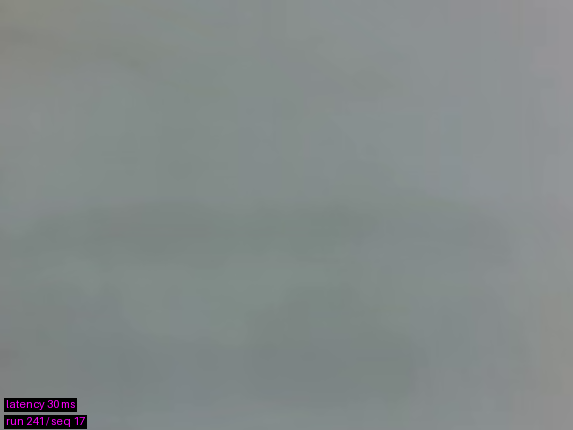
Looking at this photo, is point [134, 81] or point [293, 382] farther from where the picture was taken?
point [134, 81]
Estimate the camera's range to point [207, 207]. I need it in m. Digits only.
0.551
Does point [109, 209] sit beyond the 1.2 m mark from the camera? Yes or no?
no
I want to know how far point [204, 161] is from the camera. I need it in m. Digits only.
0.569
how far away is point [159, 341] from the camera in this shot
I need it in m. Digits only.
0.503
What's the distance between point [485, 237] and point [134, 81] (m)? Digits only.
0.234
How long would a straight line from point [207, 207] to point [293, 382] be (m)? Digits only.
0.118
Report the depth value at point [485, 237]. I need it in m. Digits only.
0.557
